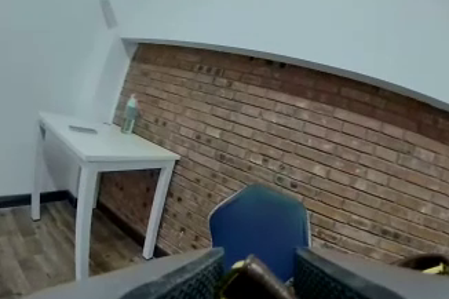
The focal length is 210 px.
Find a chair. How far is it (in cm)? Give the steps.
Pixel: (259, 219)
Opposite edges: (210, 218), (311, 242)
Apparent span = √((311 − 210)² + (242 − 218)²) = 104 px
True span ≈ 43.3 cm
Depth = focal length × true span ÷ apparent span = 210 × 43.3 ÷ 104 = 87.4 cm
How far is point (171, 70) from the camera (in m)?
1.31
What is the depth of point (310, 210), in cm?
97.0
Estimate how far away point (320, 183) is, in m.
0.97
